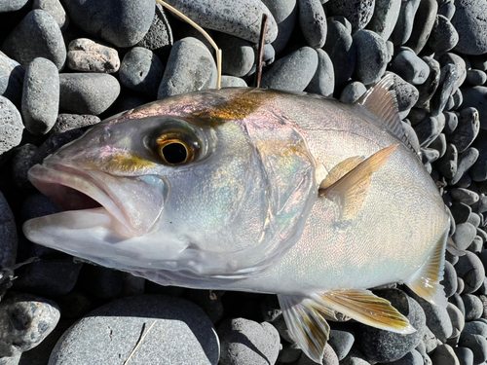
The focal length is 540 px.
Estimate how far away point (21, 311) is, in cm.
28.6
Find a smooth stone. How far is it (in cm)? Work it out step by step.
Location: (40, 96)
Edge pixels: (38, 133), (43, 58)
Apparent size = √((43 − 38)² + (133 − 58)²) = 75 px
Real size ≈ 4.1 cm
Distance from the camera = focal length × real size ÷ apparent size = 540 × 4.1 ÷ 75 = 29.5 cm
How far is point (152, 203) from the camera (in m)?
0.211
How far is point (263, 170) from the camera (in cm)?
23.0
